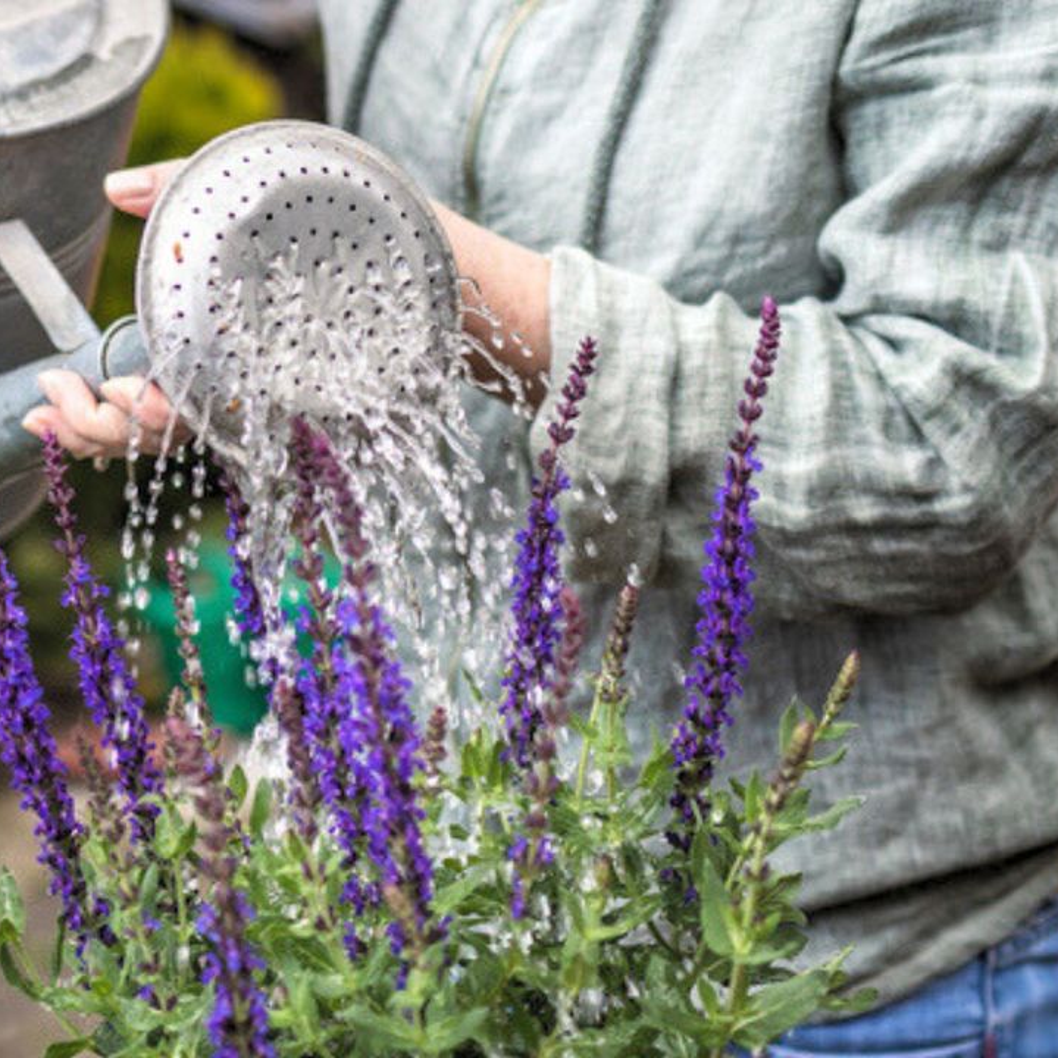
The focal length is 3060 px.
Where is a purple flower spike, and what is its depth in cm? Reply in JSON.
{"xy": [375, 714], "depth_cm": 100.4}
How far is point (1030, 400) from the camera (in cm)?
128.8
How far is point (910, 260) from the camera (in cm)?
131.3
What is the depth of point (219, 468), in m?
1.196
